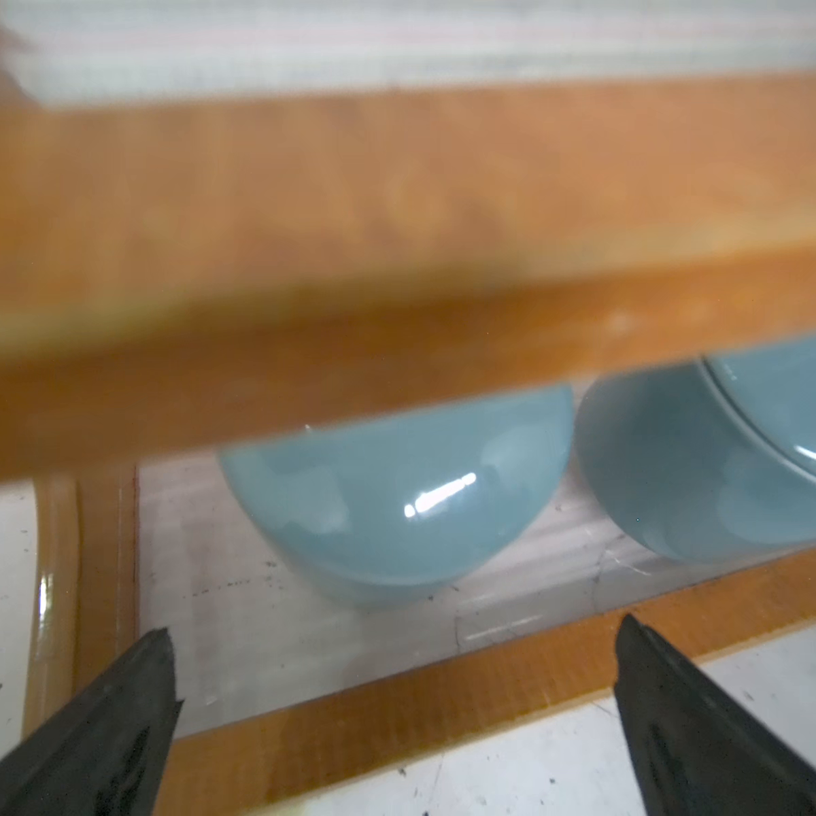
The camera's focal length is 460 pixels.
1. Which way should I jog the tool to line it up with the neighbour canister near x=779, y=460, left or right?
right
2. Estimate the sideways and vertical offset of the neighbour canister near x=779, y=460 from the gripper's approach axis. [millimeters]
right: 83 mm, up: 31 mm
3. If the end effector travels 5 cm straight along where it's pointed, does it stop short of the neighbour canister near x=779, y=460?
no
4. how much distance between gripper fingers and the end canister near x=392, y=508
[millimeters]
37 mm
